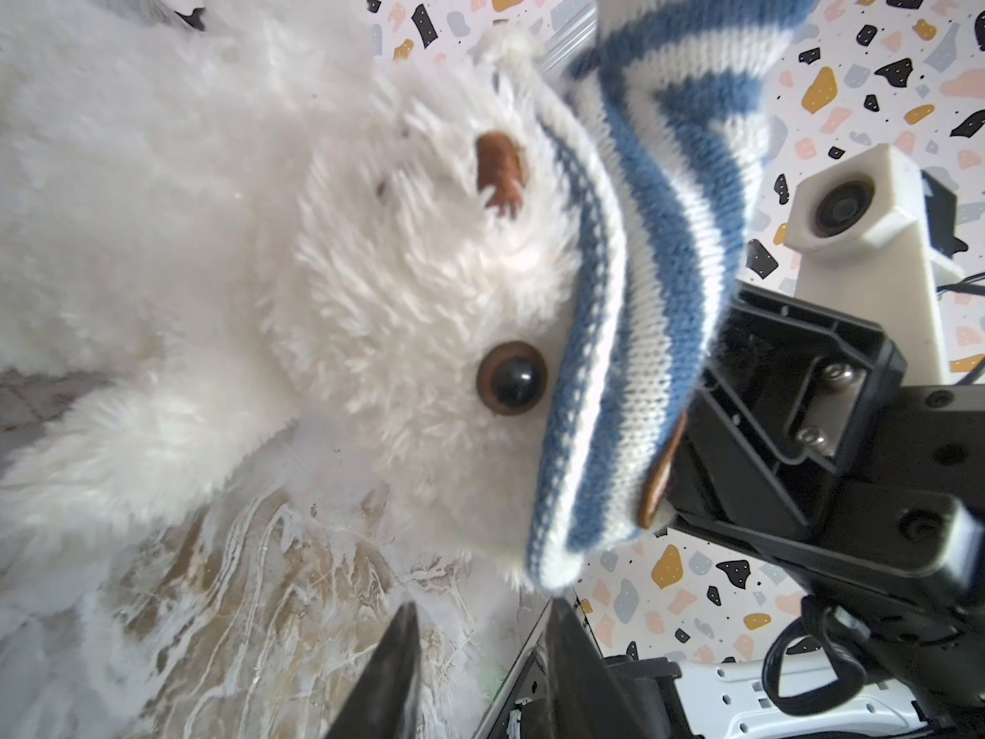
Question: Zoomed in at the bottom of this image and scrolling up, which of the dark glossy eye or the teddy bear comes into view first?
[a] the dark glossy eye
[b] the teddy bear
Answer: a

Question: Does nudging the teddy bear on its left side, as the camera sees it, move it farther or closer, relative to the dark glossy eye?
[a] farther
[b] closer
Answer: b

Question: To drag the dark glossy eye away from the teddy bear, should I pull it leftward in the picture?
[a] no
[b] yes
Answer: a

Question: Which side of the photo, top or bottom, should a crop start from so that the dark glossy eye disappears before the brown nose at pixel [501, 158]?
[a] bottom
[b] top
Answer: a

